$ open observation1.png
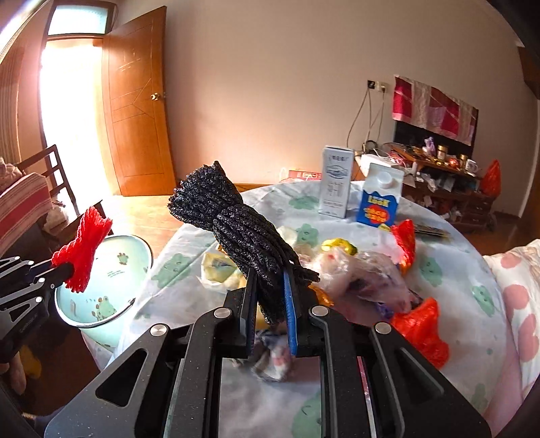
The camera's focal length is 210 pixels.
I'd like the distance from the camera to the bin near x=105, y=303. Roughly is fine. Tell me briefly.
Depth: 0.3 metres.
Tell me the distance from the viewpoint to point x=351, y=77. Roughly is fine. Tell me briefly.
I'd say 1.3 metres.
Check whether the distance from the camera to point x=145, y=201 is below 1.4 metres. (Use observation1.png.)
No
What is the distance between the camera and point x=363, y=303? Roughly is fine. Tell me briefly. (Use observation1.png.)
0.2 metres.
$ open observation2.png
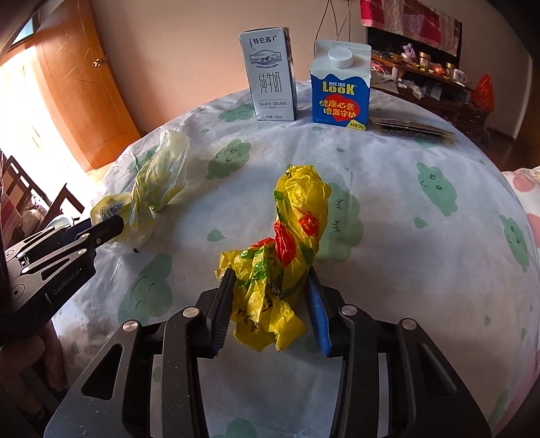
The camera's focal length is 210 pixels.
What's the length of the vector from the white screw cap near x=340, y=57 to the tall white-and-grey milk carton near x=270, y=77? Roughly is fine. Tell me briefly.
About 0.1 metres apart.
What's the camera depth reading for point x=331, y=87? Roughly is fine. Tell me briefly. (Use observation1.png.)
Its depth is about 1.3 metres.
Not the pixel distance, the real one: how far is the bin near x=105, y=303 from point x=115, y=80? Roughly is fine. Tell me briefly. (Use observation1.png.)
About 2.1 metres, straight-line.
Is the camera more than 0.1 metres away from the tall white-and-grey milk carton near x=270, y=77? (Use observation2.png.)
Yes
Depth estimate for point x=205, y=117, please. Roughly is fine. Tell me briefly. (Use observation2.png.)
It's 0.3 metres away.
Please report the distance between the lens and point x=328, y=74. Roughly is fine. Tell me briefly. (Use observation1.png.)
Looks like 1.3 metres.
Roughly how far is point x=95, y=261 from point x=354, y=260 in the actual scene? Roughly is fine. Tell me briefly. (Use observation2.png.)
0.2 metres
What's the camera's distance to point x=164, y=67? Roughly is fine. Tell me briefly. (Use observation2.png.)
Roughly 1.1 metres from the viewpoint.
